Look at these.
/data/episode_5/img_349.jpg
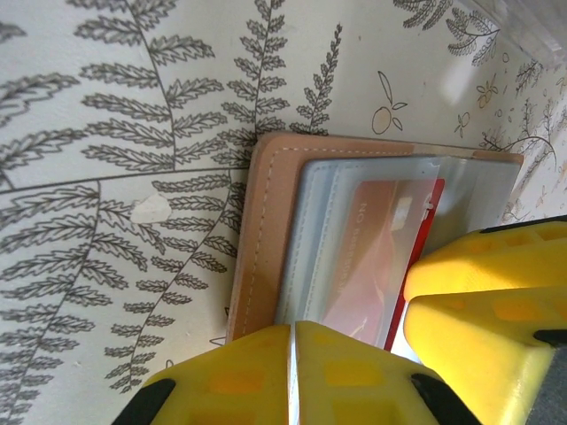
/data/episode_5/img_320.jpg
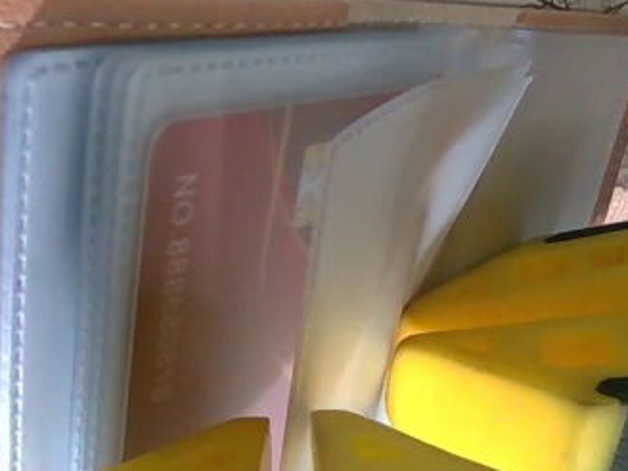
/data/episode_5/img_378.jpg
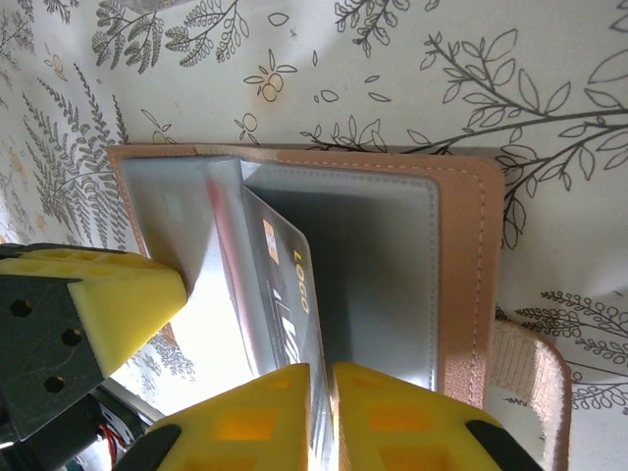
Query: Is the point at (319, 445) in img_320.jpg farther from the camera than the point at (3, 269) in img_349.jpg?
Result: yes
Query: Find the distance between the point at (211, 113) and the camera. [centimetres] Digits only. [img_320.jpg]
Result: 7.6
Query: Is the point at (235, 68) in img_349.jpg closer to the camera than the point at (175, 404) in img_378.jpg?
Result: yes
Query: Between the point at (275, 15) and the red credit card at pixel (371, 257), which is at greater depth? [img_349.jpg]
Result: red credit card at pixel (371, 257)
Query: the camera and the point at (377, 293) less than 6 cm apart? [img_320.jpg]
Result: no
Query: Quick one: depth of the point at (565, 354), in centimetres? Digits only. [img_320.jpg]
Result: 11.0
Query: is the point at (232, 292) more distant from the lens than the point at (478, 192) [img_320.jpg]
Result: no
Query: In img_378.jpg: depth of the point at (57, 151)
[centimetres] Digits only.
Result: 21.1
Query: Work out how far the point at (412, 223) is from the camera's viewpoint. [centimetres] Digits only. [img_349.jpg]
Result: 11.8
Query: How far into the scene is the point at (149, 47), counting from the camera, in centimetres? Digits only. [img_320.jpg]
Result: 7.1
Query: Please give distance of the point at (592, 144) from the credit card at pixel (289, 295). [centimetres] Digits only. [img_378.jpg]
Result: 8.1
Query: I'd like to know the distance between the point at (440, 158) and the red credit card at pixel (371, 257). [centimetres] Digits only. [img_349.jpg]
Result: 4.1
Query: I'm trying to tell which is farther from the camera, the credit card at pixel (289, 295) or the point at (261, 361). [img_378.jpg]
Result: point at (261, 361)
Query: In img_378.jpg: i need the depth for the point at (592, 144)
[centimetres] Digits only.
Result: 6.9
